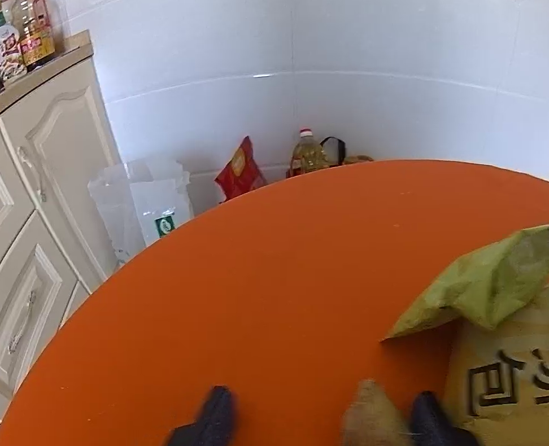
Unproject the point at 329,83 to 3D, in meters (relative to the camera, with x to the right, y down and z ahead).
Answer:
(0.130, -0.366, 0.848)

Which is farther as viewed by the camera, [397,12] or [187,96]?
[187,96]

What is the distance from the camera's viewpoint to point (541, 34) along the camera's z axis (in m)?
0.603

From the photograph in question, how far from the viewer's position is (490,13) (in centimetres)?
62.2

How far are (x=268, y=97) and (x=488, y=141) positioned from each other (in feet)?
2.046

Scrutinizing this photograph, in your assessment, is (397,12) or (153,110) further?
(153,110)

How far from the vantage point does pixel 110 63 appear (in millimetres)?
866

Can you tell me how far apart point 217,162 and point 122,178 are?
0.372 m

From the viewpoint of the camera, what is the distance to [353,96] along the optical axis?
0.859 m

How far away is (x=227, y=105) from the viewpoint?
36.64 inches

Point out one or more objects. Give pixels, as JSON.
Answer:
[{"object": "crumpled green wrapper", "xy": [486, 280]}, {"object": "round orange table", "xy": [265, 309]}]

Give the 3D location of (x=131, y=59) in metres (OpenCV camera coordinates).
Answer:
(-0.410, -0.477, 0.859)

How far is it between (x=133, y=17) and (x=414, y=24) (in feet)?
2.321

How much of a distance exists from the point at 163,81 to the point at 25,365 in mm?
778

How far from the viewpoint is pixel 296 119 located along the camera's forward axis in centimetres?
93.1

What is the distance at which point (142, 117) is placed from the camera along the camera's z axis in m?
0.984

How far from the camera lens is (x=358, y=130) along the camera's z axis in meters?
0.920
